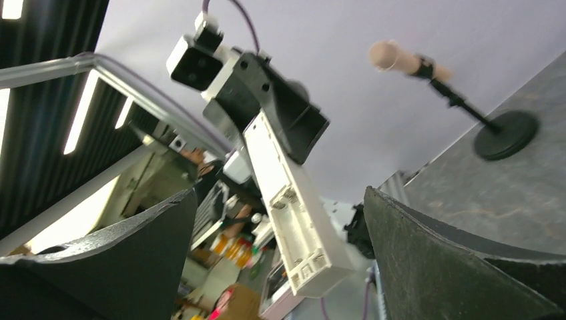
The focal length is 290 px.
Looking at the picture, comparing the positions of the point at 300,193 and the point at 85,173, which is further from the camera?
the point at 85,173

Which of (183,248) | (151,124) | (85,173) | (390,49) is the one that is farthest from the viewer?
(151,124)

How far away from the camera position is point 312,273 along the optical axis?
5.70 inches

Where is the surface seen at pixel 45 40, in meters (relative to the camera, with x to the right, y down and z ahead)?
(-1.876, -0.954, 2.267)

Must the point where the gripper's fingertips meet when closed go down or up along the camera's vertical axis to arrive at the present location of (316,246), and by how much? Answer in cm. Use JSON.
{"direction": "down", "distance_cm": 2.8}

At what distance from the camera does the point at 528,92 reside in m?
0.588

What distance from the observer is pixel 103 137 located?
3883 mm

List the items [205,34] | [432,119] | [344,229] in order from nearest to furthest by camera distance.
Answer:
[205,34] < [344,229] < [432,119]

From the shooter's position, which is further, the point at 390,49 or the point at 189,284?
the point at 189,284

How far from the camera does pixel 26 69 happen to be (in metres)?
0.689

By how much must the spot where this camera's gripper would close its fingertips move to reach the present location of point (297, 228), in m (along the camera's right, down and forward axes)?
(0.010, 0.022, 0.017)

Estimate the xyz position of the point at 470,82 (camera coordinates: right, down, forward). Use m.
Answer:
(0.462, -0.191, 0.698)

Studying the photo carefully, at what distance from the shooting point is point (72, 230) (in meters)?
4.119

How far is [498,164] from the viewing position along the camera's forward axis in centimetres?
53.9

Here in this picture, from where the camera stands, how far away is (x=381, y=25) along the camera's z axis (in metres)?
0.675

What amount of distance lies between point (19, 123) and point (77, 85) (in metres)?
0.618

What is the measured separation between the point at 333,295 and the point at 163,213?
72.1 centimetres

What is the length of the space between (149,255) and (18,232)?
4.527 meters

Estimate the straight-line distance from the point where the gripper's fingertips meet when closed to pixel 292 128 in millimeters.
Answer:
93

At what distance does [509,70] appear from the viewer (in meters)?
0.672

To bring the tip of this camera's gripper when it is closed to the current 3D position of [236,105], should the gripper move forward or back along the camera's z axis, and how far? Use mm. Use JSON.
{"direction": "forward", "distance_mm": 133}

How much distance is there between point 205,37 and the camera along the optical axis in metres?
0.274

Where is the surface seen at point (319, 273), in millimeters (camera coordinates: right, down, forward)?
(19, 56, 142)

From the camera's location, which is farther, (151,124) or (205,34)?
(151,124)

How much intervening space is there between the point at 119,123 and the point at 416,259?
4.616 metres

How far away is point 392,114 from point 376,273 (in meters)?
0.406

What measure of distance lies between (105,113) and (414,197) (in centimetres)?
392.1
